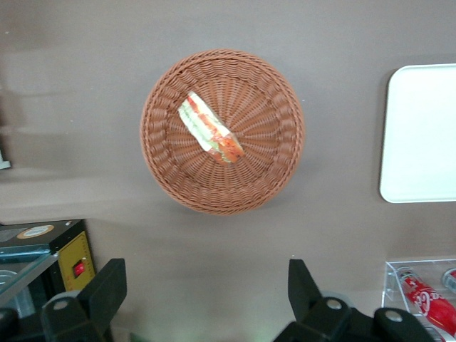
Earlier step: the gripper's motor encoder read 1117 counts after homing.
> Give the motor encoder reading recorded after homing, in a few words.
1117 counts
> From this photo, how wide is the sandwich located at (211, 130)?
4.8 centimeters
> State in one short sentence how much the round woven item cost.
I can't tell its price from a photo.
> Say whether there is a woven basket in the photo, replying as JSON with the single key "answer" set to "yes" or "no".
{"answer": "yes"}
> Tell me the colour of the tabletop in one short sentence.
The tabletop is grey.
> Whats the length of the sandwich located at (211, 130)
14.4 centimeters
> The basket located at (171, 178) width?
29.1 centimeters
